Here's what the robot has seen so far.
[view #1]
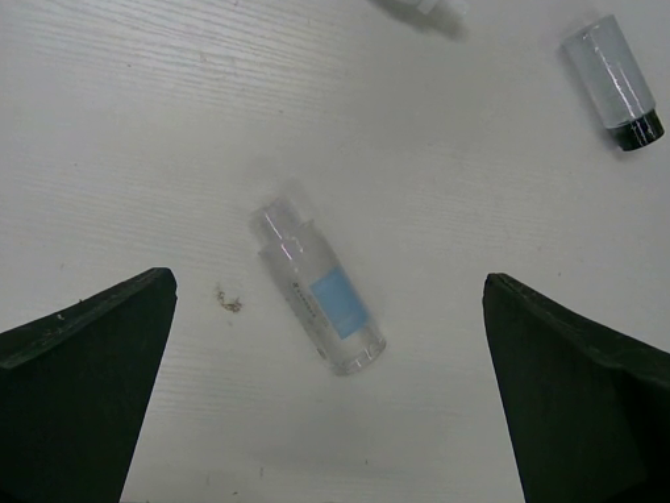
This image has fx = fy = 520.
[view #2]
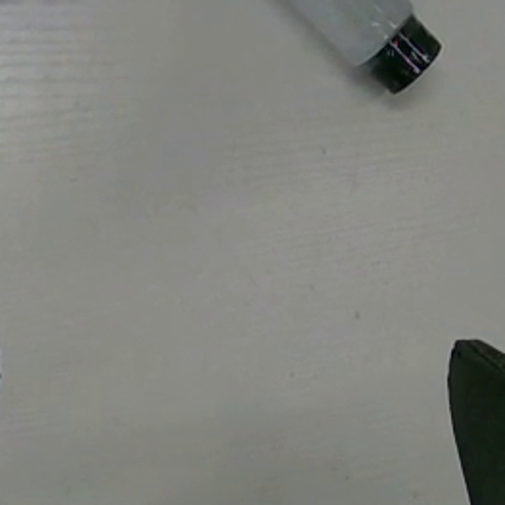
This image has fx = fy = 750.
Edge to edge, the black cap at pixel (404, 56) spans 2.0 cm.
